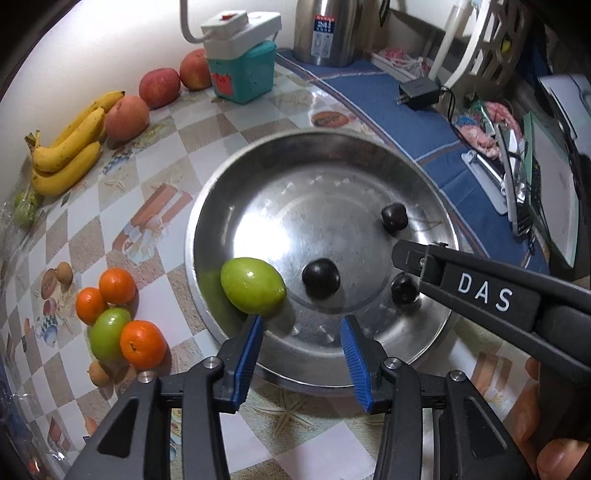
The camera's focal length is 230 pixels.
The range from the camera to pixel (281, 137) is 19.5 centimetres.
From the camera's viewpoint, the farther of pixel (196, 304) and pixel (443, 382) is pixel (196, 304).
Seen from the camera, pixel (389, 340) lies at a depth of 16.9 centimetres.
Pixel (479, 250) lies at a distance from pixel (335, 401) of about 22.9 centimetres.
